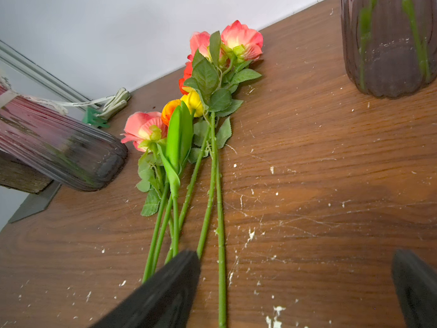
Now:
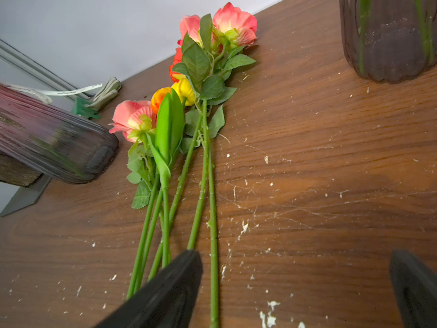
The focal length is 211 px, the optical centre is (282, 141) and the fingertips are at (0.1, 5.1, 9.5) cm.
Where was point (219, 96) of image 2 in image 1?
[226, 108]
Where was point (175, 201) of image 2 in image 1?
[184, 210]
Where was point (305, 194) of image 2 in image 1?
[309, 204]
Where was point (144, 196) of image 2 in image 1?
[153, 204]
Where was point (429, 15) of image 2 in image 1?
[424, 36]
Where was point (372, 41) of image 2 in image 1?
[372, 59]
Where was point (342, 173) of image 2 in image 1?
[344, 183]
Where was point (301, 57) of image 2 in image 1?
[305, 72]
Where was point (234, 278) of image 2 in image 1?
[241, 284]
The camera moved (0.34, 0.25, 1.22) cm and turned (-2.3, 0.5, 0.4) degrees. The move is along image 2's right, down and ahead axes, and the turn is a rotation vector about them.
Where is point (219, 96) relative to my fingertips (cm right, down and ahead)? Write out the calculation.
Match in image 1: (226, 108)
Lens distortion: small
With the camera's turn undone = (226, 108) rotated by (2.3, -0.5, -0.4) degrees = (223, 100)
Disparity in x = 223 - 219 = 4 px, too small to triangulate
Depth by eye ≈ 31.9 cm
Right of the camera ≈ -9.5 cm
Down from the camera ≈ -6.4 cm
Offset = (right, down, depth) - fingertips = (-9.5, -6.4, 31.9) - (0.1, 5.1, 9.5) = (-9.6, -11.5, 22.4) cm
Would closing now pinch that exact spot? no
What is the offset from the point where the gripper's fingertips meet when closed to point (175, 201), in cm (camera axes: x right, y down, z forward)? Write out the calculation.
Match in image 1: (184, 210)
Lens distortion: small
With the camera's turn undone = (184, 210) rotated by (2.3, -0.5, -0.4) degrees = (183, 202)
Disparity in x = 183 - 175 = 8 px, too small to triangulate
Depth by eye ≈ 25.4 cm
Right of the camera ≈ -12.9 cm
Down from the camera ≈ 6.8 cm
Offset = (right, down, depth) - fingertips = (-12.9, 6.8, 25.4) - (0.1, 5.1, 9.5) = (-13.0, 1.7, 15.9) cm
Would closing now pinch that exact spot? no
